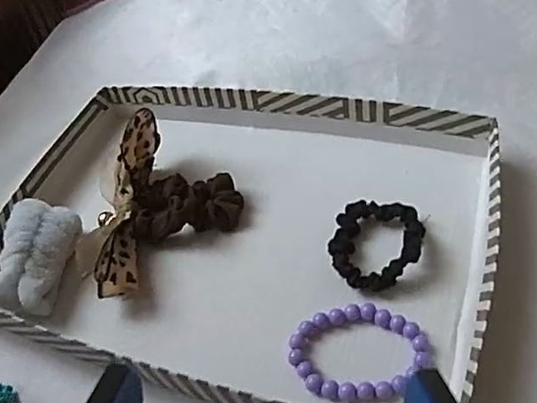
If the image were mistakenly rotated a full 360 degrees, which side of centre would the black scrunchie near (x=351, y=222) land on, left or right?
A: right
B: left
A
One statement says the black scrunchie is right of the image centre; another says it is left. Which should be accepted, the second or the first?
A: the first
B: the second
A
